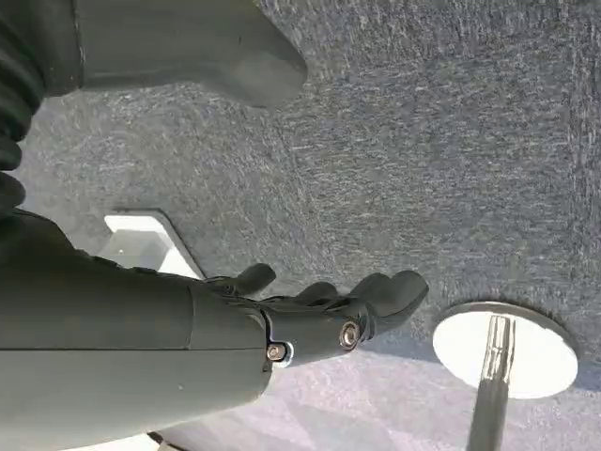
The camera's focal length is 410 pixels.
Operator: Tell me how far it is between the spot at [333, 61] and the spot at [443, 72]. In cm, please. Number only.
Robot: 17.9
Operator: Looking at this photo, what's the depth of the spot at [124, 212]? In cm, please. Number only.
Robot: 124.6
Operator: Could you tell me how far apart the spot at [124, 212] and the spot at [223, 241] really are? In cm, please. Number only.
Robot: 34.5
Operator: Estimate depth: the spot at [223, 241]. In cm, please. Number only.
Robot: 114.6
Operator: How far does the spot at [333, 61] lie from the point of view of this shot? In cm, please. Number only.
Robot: 67.7
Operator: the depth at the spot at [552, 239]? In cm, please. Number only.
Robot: 71.7
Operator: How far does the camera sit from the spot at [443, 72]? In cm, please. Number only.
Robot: 61.4
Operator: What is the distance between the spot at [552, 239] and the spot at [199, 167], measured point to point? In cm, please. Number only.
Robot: 76.9
